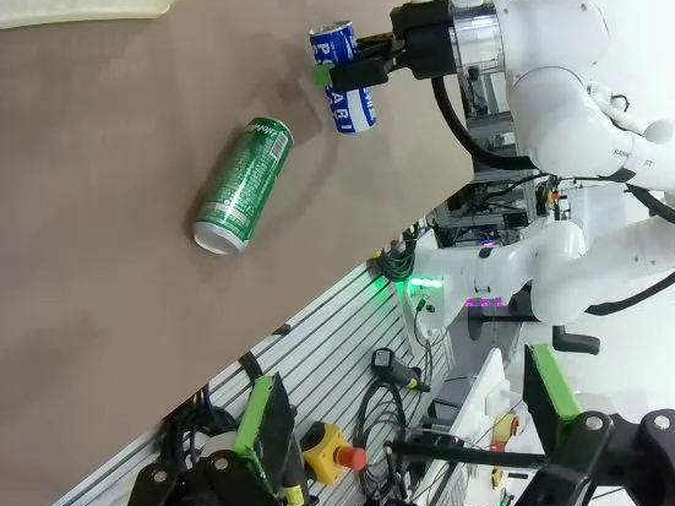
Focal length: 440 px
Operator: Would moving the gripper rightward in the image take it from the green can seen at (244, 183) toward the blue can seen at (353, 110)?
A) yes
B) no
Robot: A)
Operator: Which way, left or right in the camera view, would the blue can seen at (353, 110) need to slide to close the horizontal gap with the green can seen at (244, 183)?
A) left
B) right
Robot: A)
